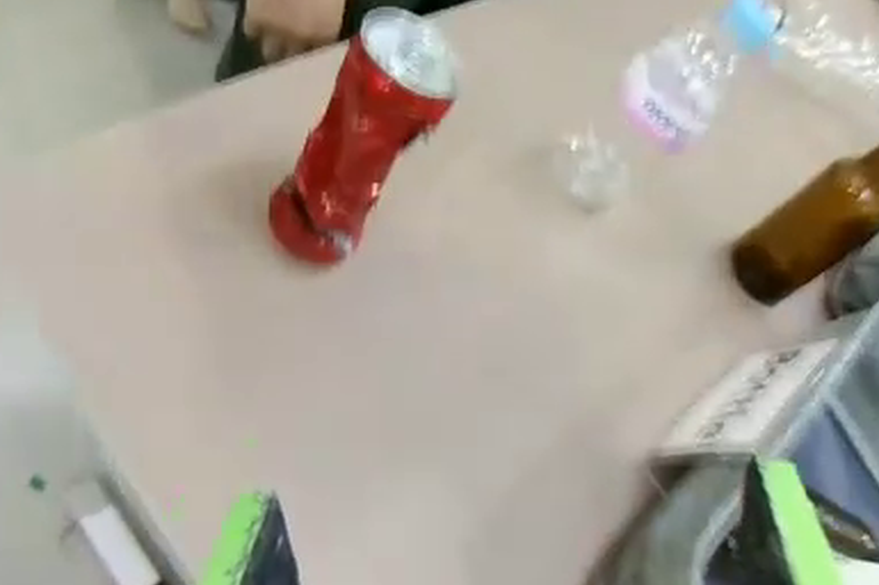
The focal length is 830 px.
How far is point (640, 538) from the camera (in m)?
0.378
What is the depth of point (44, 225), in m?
0.382
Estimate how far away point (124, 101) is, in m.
1.486
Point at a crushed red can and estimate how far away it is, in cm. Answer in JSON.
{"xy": [396, 87], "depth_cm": 33.5}
